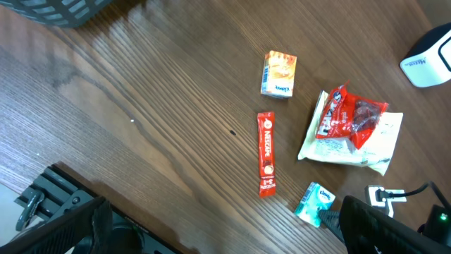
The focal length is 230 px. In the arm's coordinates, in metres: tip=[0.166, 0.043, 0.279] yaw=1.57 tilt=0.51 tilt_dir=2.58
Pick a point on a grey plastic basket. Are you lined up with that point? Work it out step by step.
Grey plastic basket: at (65, 13)
Where the gripper would land: (174, 142)
Gap right in the picture ≈ -0.132 m
Gap up in the picture ≈ 0.162 m
Picture right, in the arm's axes = (cos(yaw), sin(yaw)) = (cos(1.57), sin(1.57)) = (0.001, 1.000)
Picture up, in the arm's axes = (-sin(yaw), cos(yaw)) = (-1.000, 0.001)
Move = gap right × picture right + gap up × picture up = -0.132 × (0.001, 1.000) + 0.162 × (-1.000, 0.001) = (-0.162, -0.132) m
Target = tip + move = (0.166, 0.043) + (-0.162, -0.132) = (0.004, -0.089) m
Length of the move = √((-0.162)² + (-0.132)²) = 0.209 m
Lined up (within 0.02 m)? 0.209 ≥ 0.02, so no
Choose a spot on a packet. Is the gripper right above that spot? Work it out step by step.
Packet: at (351, 112)
Where the gripper would land: (174, 142)
Gap right in the picture ≈ 0.295 m
Gap up in the picture ≈ 0.053 m
Picture right, in the arm's axes = (cos(yaw), sin(yaw)) = (cos(1.57), sin(1.57)) = (0.001, 1.000)
Picture up, in the arm's axes = (-sin(yaw), cos(yaw)) = (-1.000, 0.001)
Move = gap right × picture right + gap up × picture up = 0.295 × (0.001, 1.000) + 0.053 × (-1.000, 0.001) = (-0.053, 0.295) m
Target = tip + move = (0.166, 0.043) + (-0.053, 0.295) = (0.113, 0.338) m
Length of the move = √((-0.053)² + 0.295²) = 0.300 m
Lined up (within 0.02 m)? 0.300 ≥ 0.02, so no
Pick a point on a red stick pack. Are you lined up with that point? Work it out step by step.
Red stick pack: at (265, 117)
Where the gripper would land: (174, 142)
Gap right in the picture ≈ 0.160 m
Gap up in the picture ≈ 0.043 m
Picture right, in the arm's axes = (cos(yaw), sin(yaw)) = (cos(1.57), sin(1.57)) = (0.001, 1.000)
Picture up, in the arm's axes = (-sin(yaw), cos(yaw)) = (-1.000, 0.001)
Move = gap right × picture right + gap up × picture up = 0.160 × (0.001, 1.000) + 0.043 × (-1.000, 0.001) = (-0.043, 0.160) m
Target = tip + move = (0.166, 0.043) + (-0.043, 0.160) = (0.123, 0.203) m
Length of the move = √((-0.043)² + 0.160²) = 0.166 m
Lined up (within 0.02 m)? 0.166 ≥ 0.02, so no
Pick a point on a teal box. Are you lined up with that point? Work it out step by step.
Teal box: at (318, 198)
Where the gripper would land: (174, 142)
Gap right in the picture ≈ 0.272 m
Gap up in the picture ≈ -0.112 m
Picture right, in the arm's axes = (cos(yaw), sin(yaw)) = (cos(1.57), sin(1.57)) = (0.001, 1.000)
Picture up, in the arm's axes = (-sin(yaw), cos(yaw)) = (-1.000, 0.001)
Move = gap right × picture right + gap up × picture up = 0.272 × (0.001, 1.000) + (-0.112) × (-1.000, 0.001) = (0.112, 0.272) m
Target = tip + move = (0.166, 0.043) + (0.112, 0.272) = (0.278, 0.315) m
Length of the move = √(0.112² + 0.272²) = 0.294 m
Lined up (within 0.02 m)? 0.294 ≥ 0.02, so no
